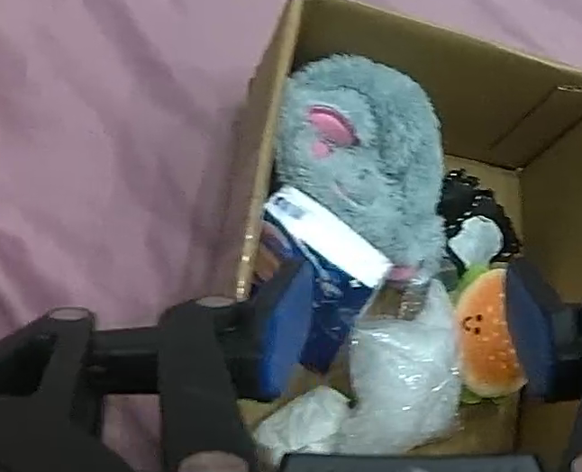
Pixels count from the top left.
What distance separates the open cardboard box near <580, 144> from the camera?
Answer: approx. 292 millimeters
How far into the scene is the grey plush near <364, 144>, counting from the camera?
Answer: approx. 269 millimeters
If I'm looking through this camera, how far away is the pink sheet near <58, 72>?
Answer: approx. 309 millimeters
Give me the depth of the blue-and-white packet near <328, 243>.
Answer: approx. 238 millimeters
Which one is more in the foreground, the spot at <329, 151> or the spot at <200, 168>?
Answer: the spot at <329, 151>
